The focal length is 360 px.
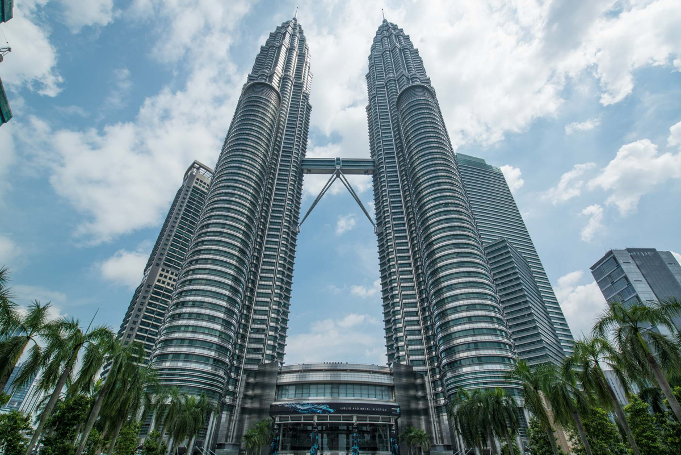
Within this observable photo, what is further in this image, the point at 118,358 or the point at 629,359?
the point at 118,358

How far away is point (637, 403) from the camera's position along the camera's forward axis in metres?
42.9

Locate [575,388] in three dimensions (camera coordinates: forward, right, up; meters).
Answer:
(36.56, 23.58, -16.16)

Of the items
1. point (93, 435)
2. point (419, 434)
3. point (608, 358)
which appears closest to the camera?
point (608, 358)

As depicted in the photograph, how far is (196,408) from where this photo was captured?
54344 millimetres

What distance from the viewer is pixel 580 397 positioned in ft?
120

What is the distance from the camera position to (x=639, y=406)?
42.4m

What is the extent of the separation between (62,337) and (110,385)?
664cm

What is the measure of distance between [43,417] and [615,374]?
48668 millimetres

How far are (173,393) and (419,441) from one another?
47615mm

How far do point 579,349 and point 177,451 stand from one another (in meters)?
72.2

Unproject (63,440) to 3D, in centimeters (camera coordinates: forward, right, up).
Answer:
(3616, -2749, -2110)

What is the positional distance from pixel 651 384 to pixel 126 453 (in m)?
58.9

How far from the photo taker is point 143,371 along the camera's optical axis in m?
38.4

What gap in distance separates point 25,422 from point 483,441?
4951cm

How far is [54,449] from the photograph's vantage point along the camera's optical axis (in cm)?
3466

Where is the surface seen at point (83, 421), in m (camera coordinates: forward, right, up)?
(38.56, -27.22, -20.52)

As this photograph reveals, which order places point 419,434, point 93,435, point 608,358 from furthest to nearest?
point 419,434, point 93,435, point 608,358

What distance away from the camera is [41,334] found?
1128 inches

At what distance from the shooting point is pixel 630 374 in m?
29.2

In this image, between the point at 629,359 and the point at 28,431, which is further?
the point at 28,431

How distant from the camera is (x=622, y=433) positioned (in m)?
46.8

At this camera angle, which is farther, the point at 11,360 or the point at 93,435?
the point at 93,435
